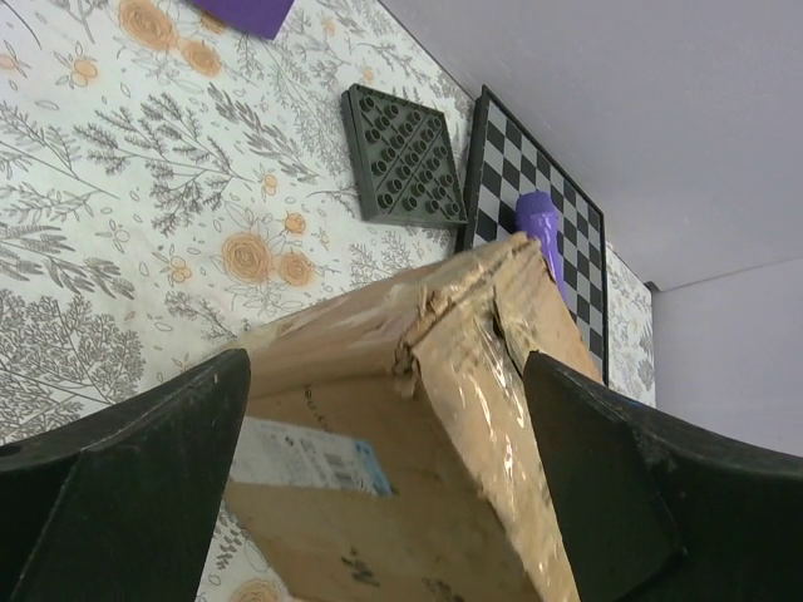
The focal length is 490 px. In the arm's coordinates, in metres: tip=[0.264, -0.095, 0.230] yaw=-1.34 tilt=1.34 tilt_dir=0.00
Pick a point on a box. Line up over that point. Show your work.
Box: pixel (385, 398)
Spot straight below the gripper: (387, 365)
Gap right in the picture ≈ 0.004 m
Gap up in the picture ≈ -0.009 m
Picture right, in the arm's axes = (cos(yaw), sin(yaw)) = (cos(-1.34), sin(-1.34)) = (0.229, -0.973)
Picture up, in the arm's axes = (-sin(yaw), cos(yaw)) = (0.973, 0.229)
Move = gap right * picture right + gap up * picture up = 0.004 * (0.229, -0.973) + (-0.009) * (0.973, 0.229) = (-0.008, -0.006) m
New position = tip + move = (0.264, -0.095) + (-0.008, -0.006) = (0.256, -0.101) m
Distance to move = sqrt((-0.008)^2 + (-0.006)^2) = 0.010 m
Lined up already (within 0.02 m)? 0.010 < 0.02, so yes
